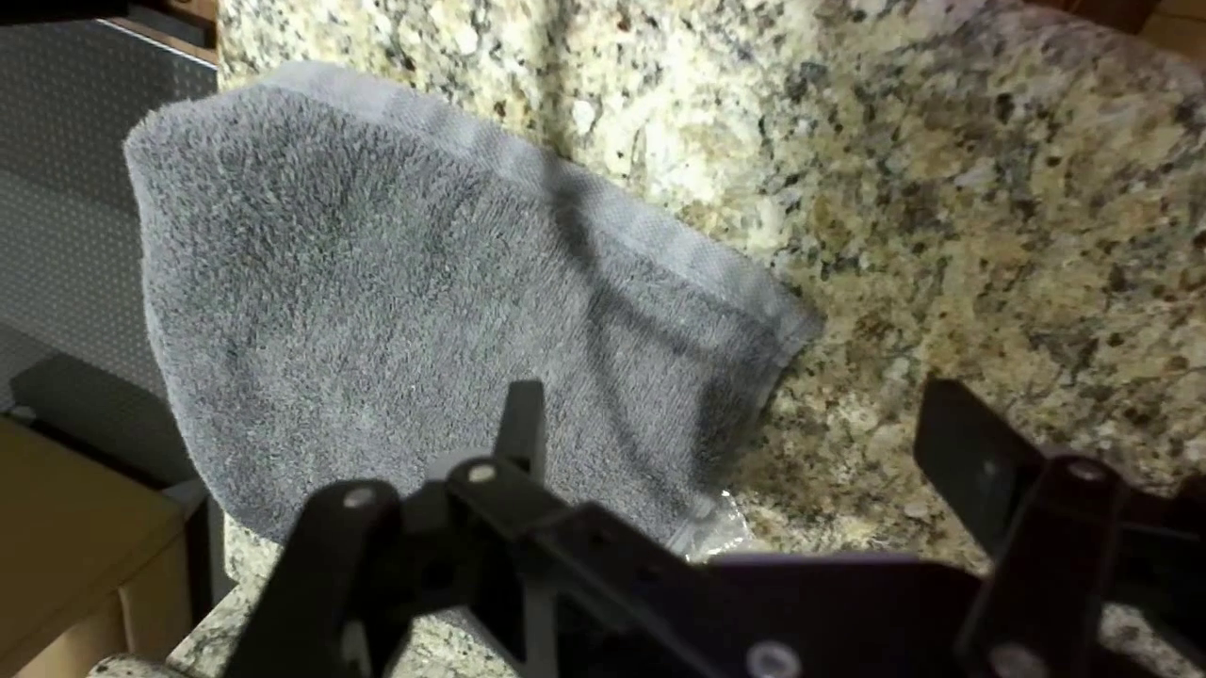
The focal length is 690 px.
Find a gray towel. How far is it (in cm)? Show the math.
Location: (358, 282)
Opposite edges: (145, 297), (820, 320)
Size in the image = √((820 − 145)² + (320 − 297)²) = 675 px
Real size ≈ 32.5 cm
Distance = focal length × real size ÷ size in the image = 690 × 32.5 ÷ 675 = 33.2 cm
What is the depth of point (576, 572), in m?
0.085
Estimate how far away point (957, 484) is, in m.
0.144
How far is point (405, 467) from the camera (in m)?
0.369
